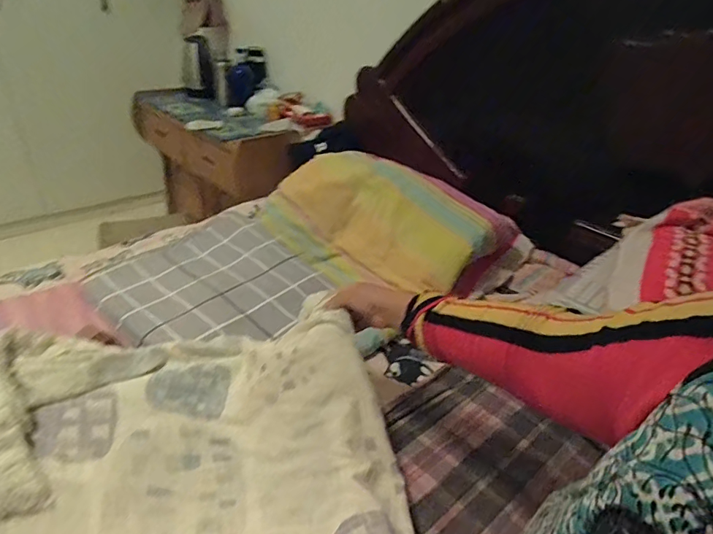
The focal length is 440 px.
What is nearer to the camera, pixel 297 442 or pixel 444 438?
pixel 297 442

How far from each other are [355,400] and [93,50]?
85.85 inches

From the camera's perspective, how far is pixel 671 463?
19.8 cm

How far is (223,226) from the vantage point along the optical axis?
1.03 meters

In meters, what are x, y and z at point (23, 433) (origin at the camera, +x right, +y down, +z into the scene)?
(-0.396, 0.198, 0.525)

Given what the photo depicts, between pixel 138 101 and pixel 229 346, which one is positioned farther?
pixel 138 101

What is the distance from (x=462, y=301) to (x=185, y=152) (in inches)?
58.45

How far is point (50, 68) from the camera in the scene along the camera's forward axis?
76.80 inches

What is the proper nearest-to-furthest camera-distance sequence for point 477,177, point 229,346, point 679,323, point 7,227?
point 679,323, point 229,346, point 477,177, point 7,227

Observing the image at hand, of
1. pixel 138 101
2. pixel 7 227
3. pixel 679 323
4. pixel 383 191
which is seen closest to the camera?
pixel 679 323

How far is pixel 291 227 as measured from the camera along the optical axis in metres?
1.04

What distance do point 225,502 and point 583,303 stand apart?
2.056 feet

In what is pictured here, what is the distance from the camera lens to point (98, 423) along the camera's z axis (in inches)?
22.53

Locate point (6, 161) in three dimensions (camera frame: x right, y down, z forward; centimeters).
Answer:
(-162.1, -48.8, 204.7)

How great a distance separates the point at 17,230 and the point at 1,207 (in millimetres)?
135

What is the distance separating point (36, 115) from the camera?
2006 millimetres

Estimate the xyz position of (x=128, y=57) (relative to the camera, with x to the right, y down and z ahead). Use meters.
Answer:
(-1.082, -0.995, 2.103)

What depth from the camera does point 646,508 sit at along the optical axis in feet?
0.66

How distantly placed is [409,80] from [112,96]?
5.058 feet

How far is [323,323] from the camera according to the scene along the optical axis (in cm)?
64.2

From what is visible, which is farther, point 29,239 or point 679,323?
point 29,239

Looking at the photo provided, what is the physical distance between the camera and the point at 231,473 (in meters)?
0.58

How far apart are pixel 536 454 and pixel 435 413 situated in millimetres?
169
